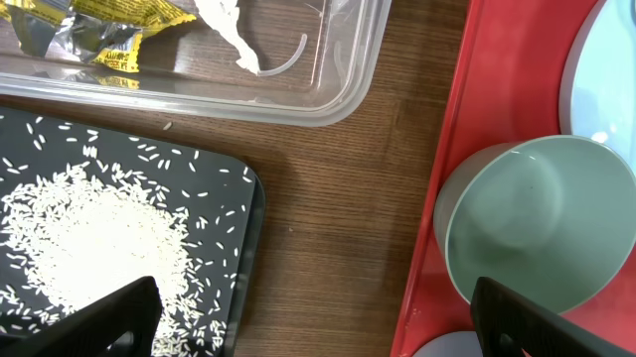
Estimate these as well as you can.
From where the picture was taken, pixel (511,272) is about 233 mm away.
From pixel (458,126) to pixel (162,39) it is 195 mm.
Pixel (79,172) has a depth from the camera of 203 mm.
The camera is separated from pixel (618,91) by 216 mm.
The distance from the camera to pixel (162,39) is 189 mm.
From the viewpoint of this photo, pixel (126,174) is 206 mm away.
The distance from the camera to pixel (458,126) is 219 mm.
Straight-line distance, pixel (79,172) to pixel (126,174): 28 mm.
